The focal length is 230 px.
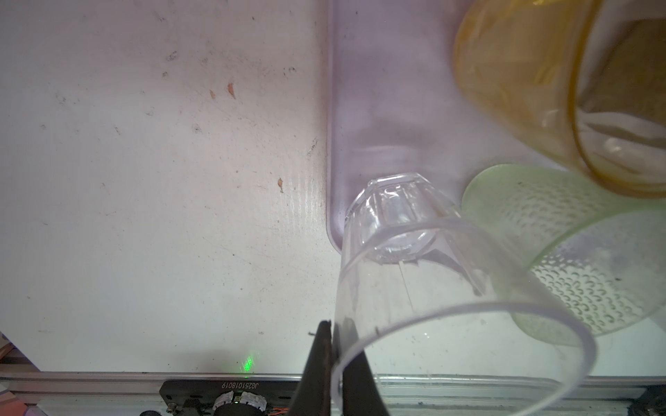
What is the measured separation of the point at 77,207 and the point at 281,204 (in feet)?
0.524

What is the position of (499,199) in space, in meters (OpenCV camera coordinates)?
(0.091, -0.003, 0.128)

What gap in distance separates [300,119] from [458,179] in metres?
0.114

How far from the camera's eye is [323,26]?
4.97 inches

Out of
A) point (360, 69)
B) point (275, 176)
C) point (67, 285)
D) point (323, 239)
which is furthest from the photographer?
point (67, 285)

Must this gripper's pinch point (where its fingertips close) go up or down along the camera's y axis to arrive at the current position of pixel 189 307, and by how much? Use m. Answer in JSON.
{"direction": "down", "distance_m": 0.044}

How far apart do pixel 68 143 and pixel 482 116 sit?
0.896 feet

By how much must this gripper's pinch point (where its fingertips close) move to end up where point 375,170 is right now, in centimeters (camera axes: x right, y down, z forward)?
(2.9, -7.3, 6.6)

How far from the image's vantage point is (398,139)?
152 mm

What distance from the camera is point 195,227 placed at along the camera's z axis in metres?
0.187

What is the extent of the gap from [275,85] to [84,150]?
142 millimetres

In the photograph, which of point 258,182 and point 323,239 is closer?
point 258,182

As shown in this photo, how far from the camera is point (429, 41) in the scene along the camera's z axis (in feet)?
0.419

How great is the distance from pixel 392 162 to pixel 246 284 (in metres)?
0.164

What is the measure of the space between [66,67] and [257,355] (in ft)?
0.915

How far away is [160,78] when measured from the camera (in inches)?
5.49

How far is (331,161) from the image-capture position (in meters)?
0.159

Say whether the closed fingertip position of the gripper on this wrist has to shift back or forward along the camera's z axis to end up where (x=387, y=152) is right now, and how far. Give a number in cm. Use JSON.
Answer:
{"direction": "forward", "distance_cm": 6.0}

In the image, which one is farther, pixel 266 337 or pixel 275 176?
pixel 266 337

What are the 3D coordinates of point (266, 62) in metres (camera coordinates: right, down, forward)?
(-0.039, -0.077, 0.135)

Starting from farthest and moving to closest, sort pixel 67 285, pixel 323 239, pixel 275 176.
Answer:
pixel 67 285
pixel 323 239
pixel 275 176

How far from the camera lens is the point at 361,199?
168mm

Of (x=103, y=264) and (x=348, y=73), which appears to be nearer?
(x=348, y=73)

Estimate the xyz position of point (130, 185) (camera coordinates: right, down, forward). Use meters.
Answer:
(-0.150, -0.014, 0.171)

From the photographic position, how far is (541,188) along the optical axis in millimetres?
112

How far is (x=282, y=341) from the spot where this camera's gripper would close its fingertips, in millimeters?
189

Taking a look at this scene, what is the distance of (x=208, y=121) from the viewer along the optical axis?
150 millimetres
